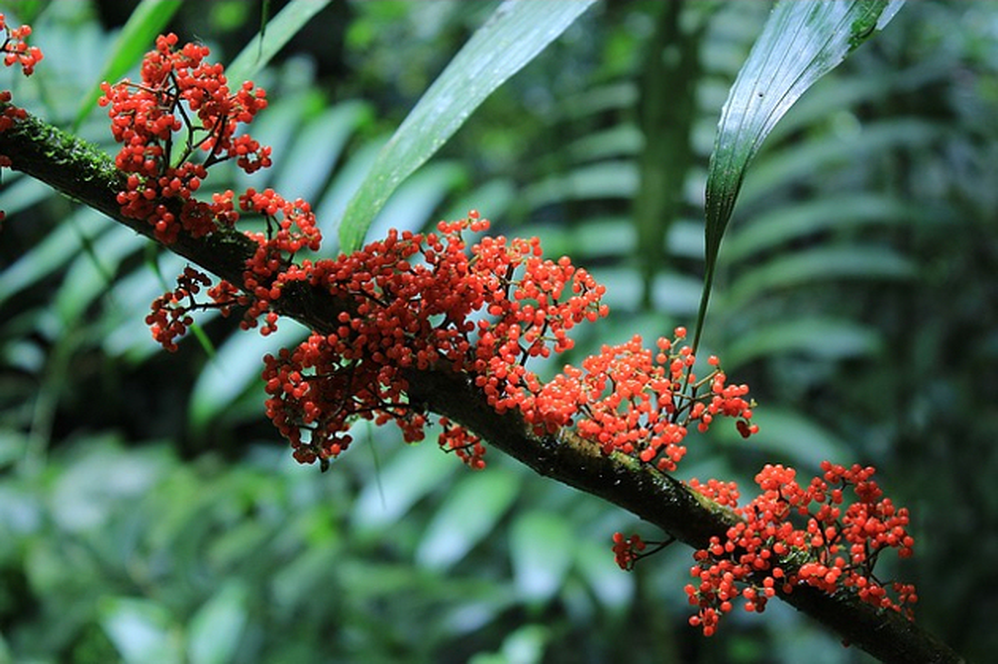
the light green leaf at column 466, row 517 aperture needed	52 millimeters.
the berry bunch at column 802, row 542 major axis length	104 millimeters.
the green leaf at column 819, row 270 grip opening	38 millimeters.
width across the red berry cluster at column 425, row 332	116 millimeters.
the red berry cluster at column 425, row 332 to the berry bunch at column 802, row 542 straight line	204 millimeters.
